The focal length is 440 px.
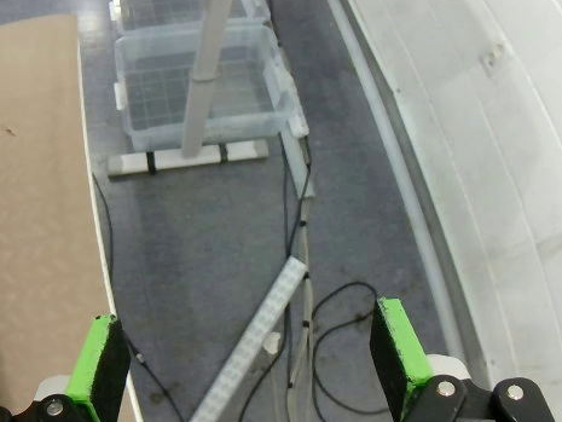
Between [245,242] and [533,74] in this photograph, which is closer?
[533,74]

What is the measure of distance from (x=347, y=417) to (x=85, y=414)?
1.25 metres

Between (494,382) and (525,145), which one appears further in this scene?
(494,382)

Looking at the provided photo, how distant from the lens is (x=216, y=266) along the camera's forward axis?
4.116ft

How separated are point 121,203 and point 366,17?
115.7 centimetres

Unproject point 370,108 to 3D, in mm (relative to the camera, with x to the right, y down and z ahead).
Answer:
(332, -379, 1579)

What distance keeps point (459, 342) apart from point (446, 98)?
2.598ft

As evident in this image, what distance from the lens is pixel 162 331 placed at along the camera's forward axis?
1158 mm

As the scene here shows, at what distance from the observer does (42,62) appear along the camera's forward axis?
1.243ft

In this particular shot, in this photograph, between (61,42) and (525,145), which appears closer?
(61,42)

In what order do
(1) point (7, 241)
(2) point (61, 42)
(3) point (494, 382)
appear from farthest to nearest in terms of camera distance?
(3) point (494, 382) → (2) point (61, 42) → (1) point (7, 241)

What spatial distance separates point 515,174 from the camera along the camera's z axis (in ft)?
3.52

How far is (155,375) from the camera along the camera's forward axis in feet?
3.65

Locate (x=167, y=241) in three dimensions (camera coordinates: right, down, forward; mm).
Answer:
(-328, 88, 1245)

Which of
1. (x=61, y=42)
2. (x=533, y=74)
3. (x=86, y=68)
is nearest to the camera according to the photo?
(x=61, y=42)

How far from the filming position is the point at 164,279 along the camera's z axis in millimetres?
1205

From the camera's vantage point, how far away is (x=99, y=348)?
0.378ft

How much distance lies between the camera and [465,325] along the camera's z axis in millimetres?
1322

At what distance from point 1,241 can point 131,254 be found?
0.92 metres

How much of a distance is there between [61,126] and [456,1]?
1.19m

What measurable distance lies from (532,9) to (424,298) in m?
0.94

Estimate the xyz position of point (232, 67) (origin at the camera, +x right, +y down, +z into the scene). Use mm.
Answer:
(-171, -512, 1507)

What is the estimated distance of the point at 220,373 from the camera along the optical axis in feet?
3.74
